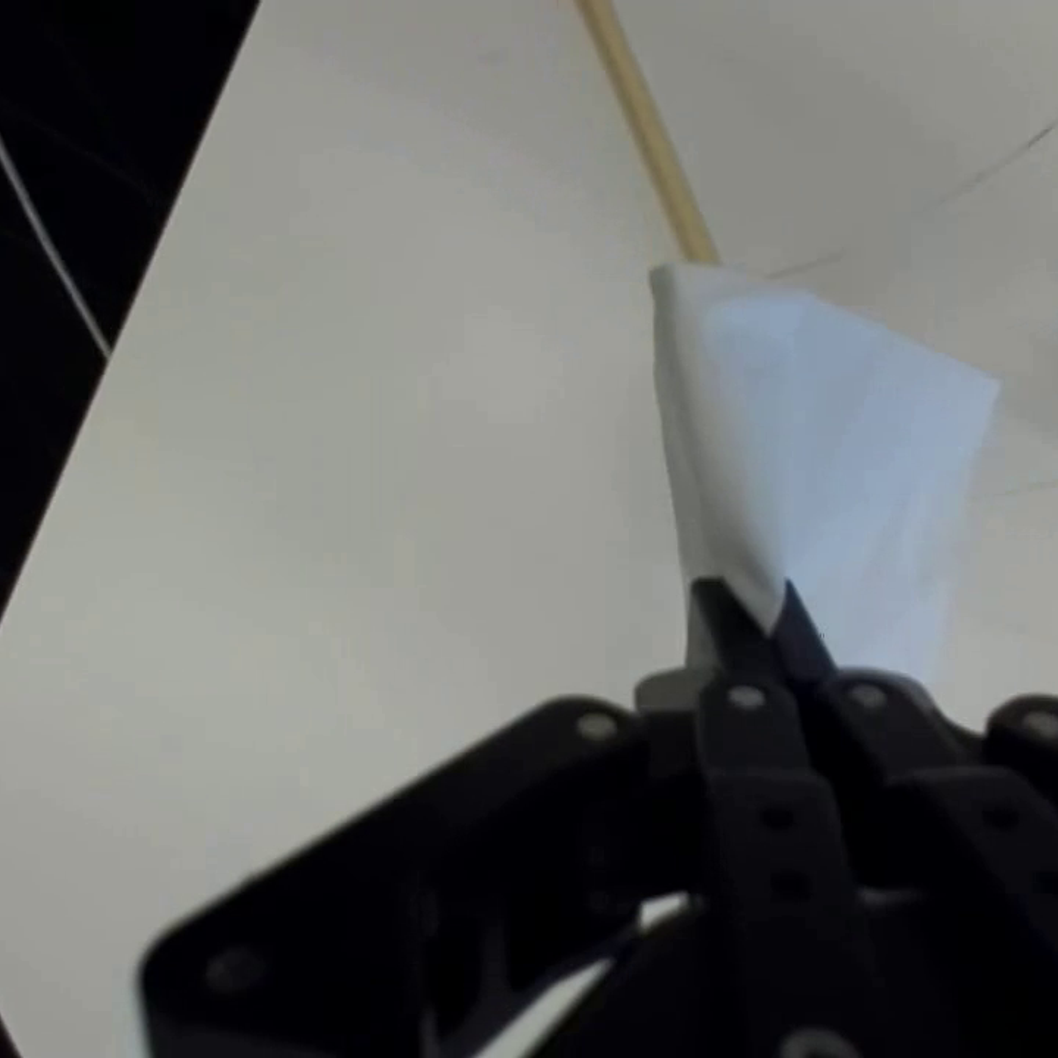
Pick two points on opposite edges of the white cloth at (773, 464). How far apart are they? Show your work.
True size ≈ 5.1 cm
Edges: (663, 437), (963, 511)
Size in the image = sqrt((963 - 663)^2 + (511 - 437)^2) = 309 px
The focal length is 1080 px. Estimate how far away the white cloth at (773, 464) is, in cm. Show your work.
Depth = focal length * true size / size in the image = 1080 * 5.1 / 309 = 17.8 cm
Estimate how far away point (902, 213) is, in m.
0.286
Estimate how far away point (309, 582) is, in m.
0.312
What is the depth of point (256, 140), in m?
0.294
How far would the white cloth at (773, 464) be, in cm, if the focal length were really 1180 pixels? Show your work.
Depth = focal length * true size / size in the image = 1180 * 5.1 / 309 = 19.5 cm
